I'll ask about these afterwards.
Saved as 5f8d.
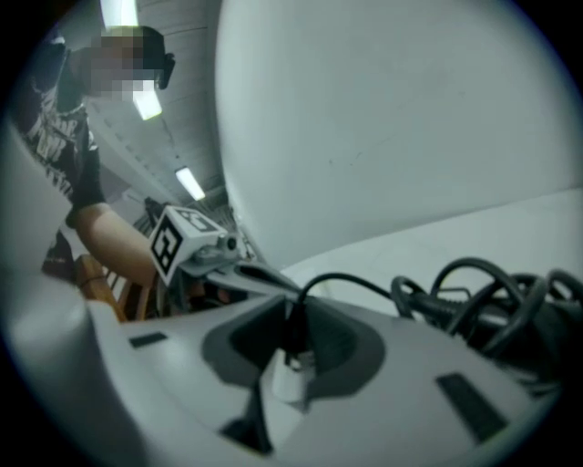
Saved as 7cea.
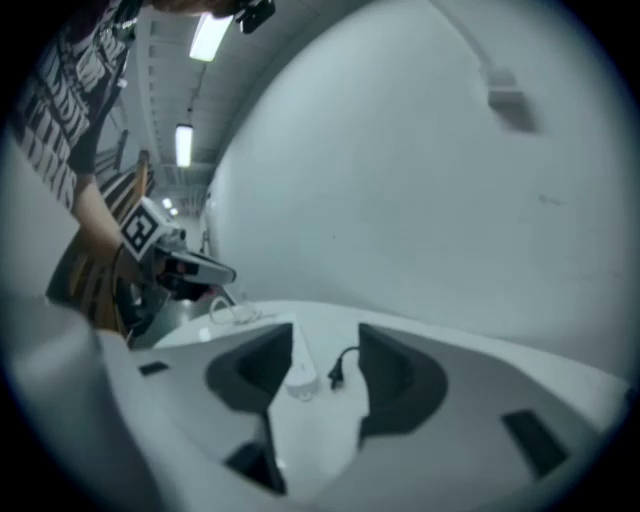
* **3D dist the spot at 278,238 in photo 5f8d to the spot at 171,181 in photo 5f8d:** 2.50 m
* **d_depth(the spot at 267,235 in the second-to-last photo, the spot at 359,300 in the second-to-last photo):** 1.31 m
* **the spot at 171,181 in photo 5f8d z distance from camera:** 1.98 m
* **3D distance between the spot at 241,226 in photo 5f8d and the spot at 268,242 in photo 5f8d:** 2.05 m
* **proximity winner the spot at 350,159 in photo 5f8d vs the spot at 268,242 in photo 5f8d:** the spot at 350,159 in photo 5f8d
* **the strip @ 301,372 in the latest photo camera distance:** 0.20 m
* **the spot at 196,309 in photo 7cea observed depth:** 1.67 m
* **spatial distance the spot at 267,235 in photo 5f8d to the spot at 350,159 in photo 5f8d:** 1.26 m
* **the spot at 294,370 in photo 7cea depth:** 0.20 m
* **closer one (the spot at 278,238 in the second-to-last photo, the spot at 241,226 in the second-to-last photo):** the spot at 278,238 in the second-to-last photo
